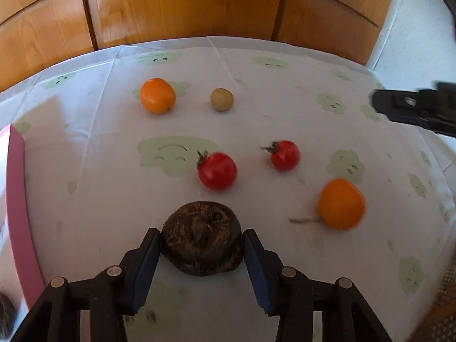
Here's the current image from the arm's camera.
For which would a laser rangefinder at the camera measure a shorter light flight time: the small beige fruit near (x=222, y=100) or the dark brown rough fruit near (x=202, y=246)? The dark brown rough fruit.
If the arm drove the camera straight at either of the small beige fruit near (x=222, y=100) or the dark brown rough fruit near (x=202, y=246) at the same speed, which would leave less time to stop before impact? The dark brown rough fruit.
